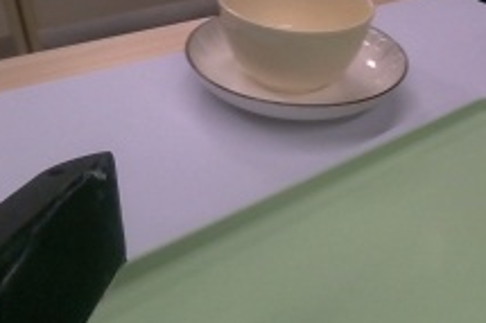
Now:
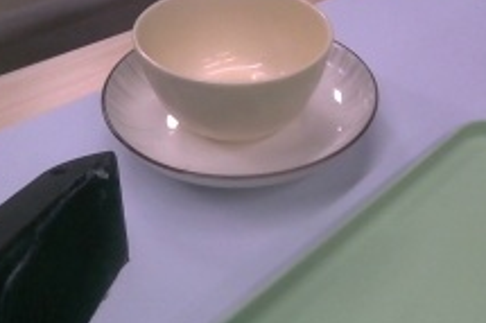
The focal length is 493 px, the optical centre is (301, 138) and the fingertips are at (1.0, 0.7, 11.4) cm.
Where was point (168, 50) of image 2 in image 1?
[246, 11]
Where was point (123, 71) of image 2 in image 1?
[203, 33]
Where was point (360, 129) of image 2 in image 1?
[391, 85]
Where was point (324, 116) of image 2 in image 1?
[360, 80]
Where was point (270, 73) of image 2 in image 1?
[321, 30]
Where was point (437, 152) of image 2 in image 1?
[452, 113]
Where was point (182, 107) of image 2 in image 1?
[250, 53]
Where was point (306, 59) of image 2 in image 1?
[350, 23]
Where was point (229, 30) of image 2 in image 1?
[292, 4]
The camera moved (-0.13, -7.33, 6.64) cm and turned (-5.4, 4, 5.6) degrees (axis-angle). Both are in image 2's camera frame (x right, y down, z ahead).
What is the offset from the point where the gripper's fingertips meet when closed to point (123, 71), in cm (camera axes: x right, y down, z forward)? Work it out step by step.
Same point in image 1: (203, 33)
Lens distortion: small
Corrected for the turn = (203, 33) rotated by (5.4, -4, -5.6) degrees = (151, -7)
Shift in y = -7 - 71 = -78 px
Pixels from centre = -7 - 138 = -145 px
Depth = (focal length * move down - pixels from centre * move ahead) / shift = (493 * (-7.33) - (-145) * 6.64) / (-78) = (-3613.69 - (-962.8)) / (-78) = -2650.89 / (-78) = 34.0 cm
Right of the camera = (x - centre x) * depth / focal length = (123 - 301) * 34.0 / 493 = -12.3 cm
Down from the camera = (y - centre y) * depth / focal length = (71 - 138) * 34.0 / 493 = -4.6 cm
From the fingertips = (right, down, depth) - fingertips = (-12.3, -4.6, 34.0) - (1.0, 0.7, 11.4) = (-13.3, -5.3, 22.6) cm
Would the fingertips close on that exact spot? no
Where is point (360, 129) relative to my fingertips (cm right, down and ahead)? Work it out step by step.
Same point in image 1: (391, 85)
Lens distortion: small
Corrected for the turn = (391, 85) rotated by (5.4, -4, -5.6) degrees = (349, 31)
Shift in y = 31 - 129 = -98 px
Pixels from centre = 31 - 138 = -107 px
Depth = (focal length * move down - pixels from centre * move ahead) / shift = (493 * (-7.33) - (-107) * 6.64) / (-98) = (-3613.69 - (-710.48)) / (-98) = -2903.21 / (-98) = 29.6 cm
Right of the camera = (x - centre x) * depth / focal length = (360 - 301) * 29.6 / 493 = 3.5 cm
Down from the camera = (y - centre y) * depth / focal length = (129 - 138) * 29.6 / 493 = -0.5 cm
From the fingertips = (right, down, depth) - fingertips = (3.5, -0.5, 29.6) - (1.0, 0.7, 11.4) = (2.5, -1.2, 18.2) cm
Would the fingertips close on that exact spot? no
